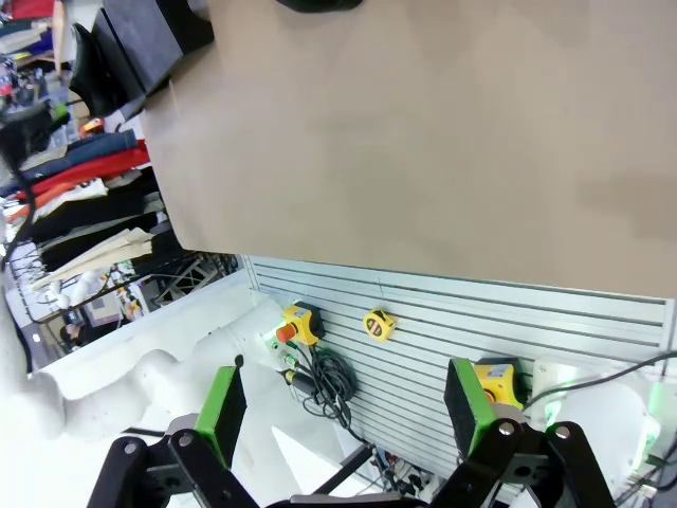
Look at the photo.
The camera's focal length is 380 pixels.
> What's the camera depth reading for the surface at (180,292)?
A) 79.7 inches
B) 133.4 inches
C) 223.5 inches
B)
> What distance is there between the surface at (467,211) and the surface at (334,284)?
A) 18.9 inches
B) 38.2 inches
A)
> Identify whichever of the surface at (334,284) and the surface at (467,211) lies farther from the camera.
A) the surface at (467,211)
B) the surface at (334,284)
B)
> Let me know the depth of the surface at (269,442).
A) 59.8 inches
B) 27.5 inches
A)
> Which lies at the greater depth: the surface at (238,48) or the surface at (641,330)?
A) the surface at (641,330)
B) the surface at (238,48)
B)
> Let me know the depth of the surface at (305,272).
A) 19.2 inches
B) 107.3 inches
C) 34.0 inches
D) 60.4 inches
C)
